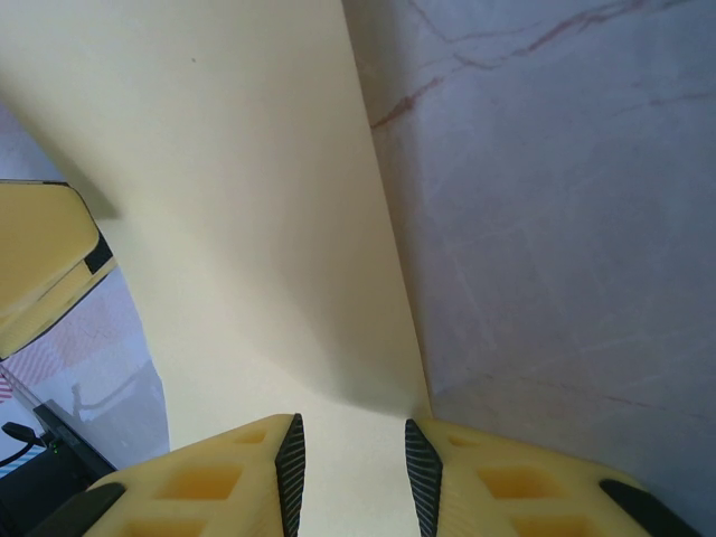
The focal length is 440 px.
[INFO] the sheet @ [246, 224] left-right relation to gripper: Left
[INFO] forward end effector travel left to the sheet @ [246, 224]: 2cm
